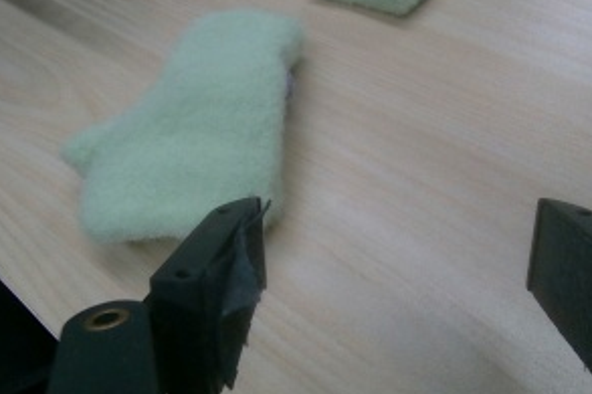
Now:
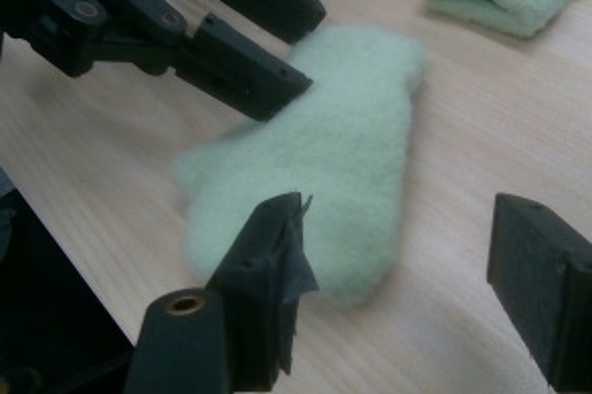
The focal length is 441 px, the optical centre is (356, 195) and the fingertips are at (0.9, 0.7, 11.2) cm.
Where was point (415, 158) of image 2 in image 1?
[301, 124]
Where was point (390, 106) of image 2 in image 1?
[266, 71]
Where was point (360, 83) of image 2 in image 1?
[241, 55]
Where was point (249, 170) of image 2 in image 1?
[138, 141]
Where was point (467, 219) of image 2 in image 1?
[350, 172]
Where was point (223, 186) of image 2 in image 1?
[113, 158]
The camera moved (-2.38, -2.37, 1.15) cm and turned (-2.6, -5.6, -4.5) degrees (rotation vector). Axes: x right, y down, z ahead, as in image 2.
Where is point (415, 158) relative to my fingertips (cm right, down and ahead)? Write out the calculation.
Match in image 1: (301, 124)
Lens distortion: small
With the camera's turn undone = (301, 124) rotated by (2.6, 5.6, 4.5) degrees = (351, 101)
Parallax in x = 351 - 415 = -64 px
Pixels from centre = 351 - 356 = -5 px
Depth = (focal length · move right - pixels from centre · move ahead) / parallax = (441 · (-2.38) - (-5) · 1.15) / (-64) = (-1049.58 - (-5.75)) / (-64) = -1043.83 / (-64) = 16.3 cm
Right of the camera = (x - centre x) · depth / focal length = (415 - 356) · 16.3 / 441 = 2.2 cm
Down from the camera = (y - centre y) · depth / focal length = (158 - 195) · 16.3 / 441 = -1.4 cm
Offset = (right, down, depth) - fingertips = (2.2, -1.4, 16.3) - (0.9, 0.7, 11.2) = (1.3, -2.1, 5.1) cm
If I closed now, would that point be between the fingertips? no
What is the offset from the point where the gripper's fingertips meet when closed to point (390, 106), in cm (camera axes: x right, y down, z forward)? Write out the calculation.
Match in image 1: (266, 71)
Lens distortion: small
With the camera's turn undone = (266, 71) rotated by (2.6, 5.6, 4.5) degrees = (320, 46)
Parallax in x = 320 - 390 = -70 px
Pixels from centre = 320 - 356 = -36 px
Depth = (focal length · move right - pixels from centre · move ahead) / parallax = (441 · (-2.38) - (-36) · 1.15) / (-70) = (-1049.58 - (-41.4)) / (-70) = -1008.18 / (-70) = 14.4 cm
Right of the camera = (x - centre x) · depth / focal length = (390 - 356) · 14.4 / 441 = 1.1 cm
Down from the camera = (y - centre y) · depth / focal length = (106 - 195) · 14.4 / 441 = -2.9 cm
Offset = (right, down, depth) - fingertips = (1.1, -2.9, 14.4) - (0.9, 0.7, 11.2) = (0.2, -3.6, 3.2) cm
If I closed now, would that point be between the fingertips? no
